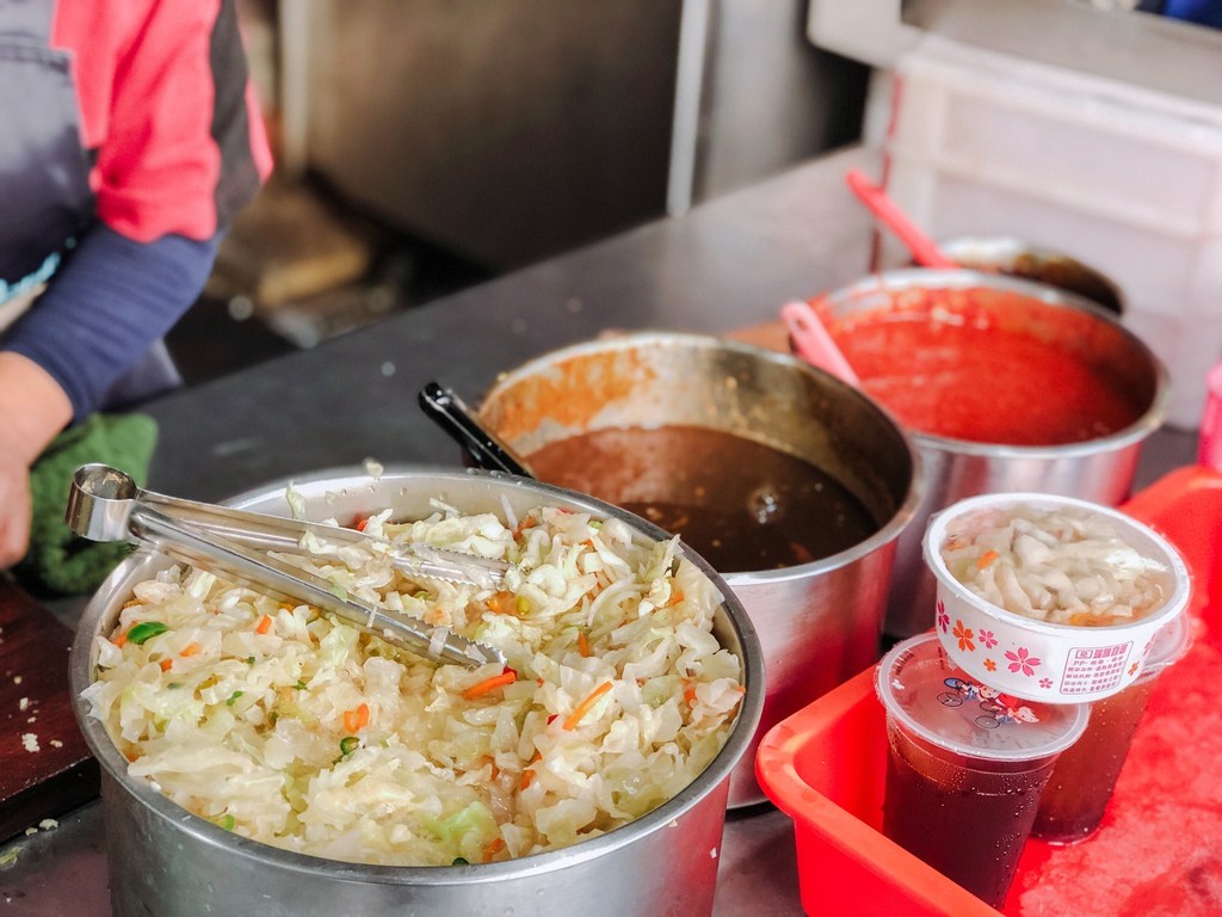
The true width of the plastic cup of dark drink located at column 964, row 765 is 9.7 centimeters.
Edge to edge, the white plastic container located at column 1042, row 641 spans 11.4 centimeters.
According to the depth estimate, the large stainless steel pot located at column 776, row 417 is 121.8 centimeters from the camera.
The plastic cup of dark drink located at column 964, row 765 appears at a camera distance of 90.9 centimeters.
